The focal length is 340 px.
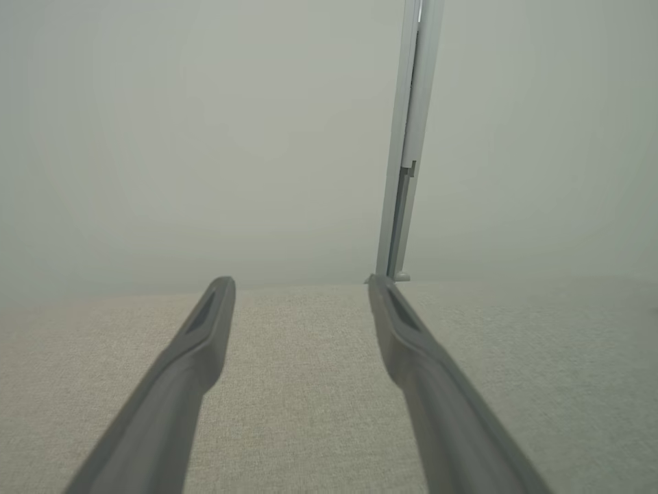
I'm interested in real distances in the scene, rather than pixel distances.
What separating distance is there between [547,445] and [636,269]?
38.76 inches

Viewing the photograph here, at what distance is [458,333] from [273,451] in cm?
22.7

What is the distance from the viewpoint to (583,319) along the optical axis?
401mm

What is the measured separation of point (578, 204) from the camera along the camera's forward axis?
82.8cm

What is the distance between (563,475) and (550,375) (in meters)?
0.101

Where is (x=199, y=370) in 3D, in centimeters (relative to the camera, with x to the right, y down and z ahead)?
(-2.9, 2.8, 7.2)

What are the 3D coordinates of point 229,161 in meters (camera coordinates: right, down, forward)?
(-0.193, -0.165, 0.649)

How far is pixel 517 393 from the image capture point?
10.88 inches

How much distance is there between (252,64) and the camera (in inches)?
23.56

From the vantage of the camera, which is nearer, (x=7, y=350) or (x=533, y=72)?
(x=7, y=350)

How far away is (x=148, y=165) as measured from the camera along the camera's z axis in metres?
0.622

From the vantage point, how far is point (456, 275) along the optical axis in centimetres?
85.0

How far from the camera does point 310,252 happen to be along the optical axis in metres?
0.748

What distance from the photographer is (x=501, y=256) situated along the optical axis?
848 millimetres

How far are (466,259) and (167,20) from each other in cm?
78.8

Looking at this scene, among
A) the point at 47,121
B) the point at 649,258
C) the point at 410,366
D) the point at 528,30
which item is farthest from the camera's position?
the point at 649,258

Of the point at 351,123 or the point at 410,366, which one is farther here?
the point at 351,123

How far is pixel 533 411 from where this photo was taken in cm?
26.0

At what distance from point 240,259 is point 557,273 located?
0.811 metres

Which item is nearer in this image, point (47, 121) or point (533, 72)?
point (47, 121)

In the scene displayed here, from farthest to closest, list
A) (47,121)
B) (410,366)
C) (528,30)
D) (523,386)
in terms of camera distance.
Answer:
(528,30) → (47,121) → (523,386) → (410,366)

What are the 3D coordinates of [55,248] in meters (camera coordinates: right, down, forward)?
(-0.559, 0.003, 0.641)

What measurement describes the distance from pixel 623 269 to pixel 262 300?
40.15 inches
